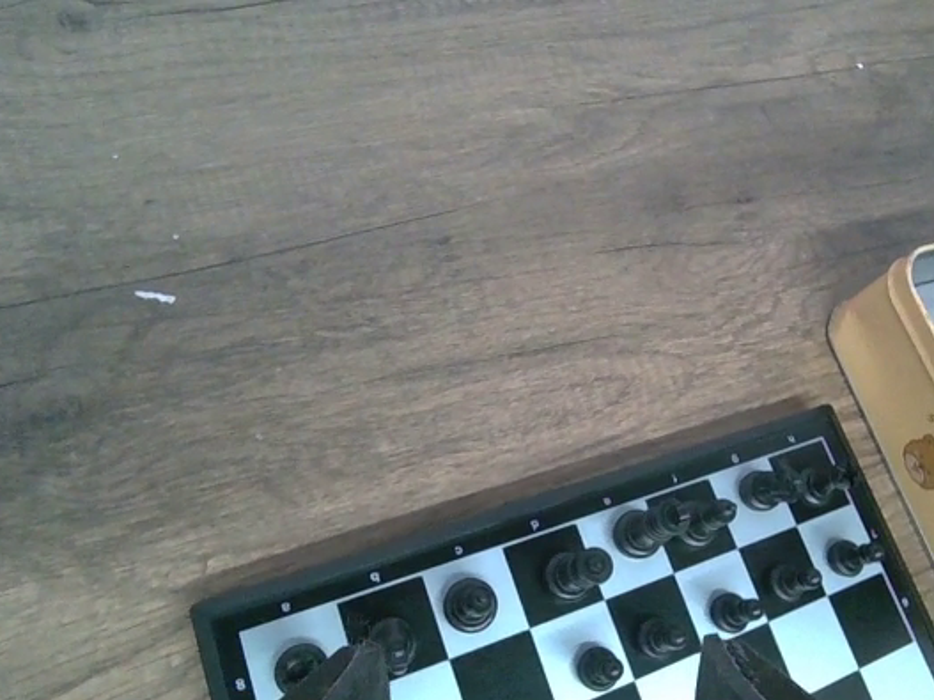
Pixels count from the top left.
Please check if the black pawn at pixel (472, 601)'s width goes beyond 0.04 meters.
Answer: No.
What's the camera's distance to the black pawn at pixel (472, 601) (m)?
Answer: About 0.248 meters.
